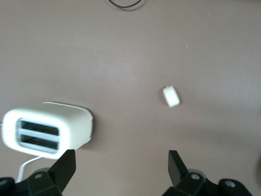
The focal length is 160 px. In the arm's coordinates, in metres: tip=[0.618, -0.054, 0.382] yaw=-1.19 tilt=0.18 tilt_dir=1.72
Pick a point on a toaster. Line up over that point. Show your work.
Toaster: at (47, 130)
Going straight down, the gripper lands at: (149, 112)
Offset right in the image ~ -0.293 m
Offset up in the image ~ -0.037 m
Image right, in the arm's axes = (cos(yaw), sin(yaw)) = (cos(-1.19), sin(-1.19)) = (0.372, -0.928)
Image up, in the arm's axes = (-sin(yaw), cos(yaw)) = (0.928, 0.372)
Move = offset right * image right + offset up * image up = -0.293 * (0.372, -0.928) + (-0.037) * (0.928, 0.372) = (-0.143, 0.258) m
Target = tip + move = (0.618, -0.054) + (-0.143, 0.258) = (0.475, 0.204) m
Length of the move = sqrt((-0.143)**2 + 0.258**2) = 0.295 m
Already lined up (within 0.02 m)? 0.295 >= 0.02, so no
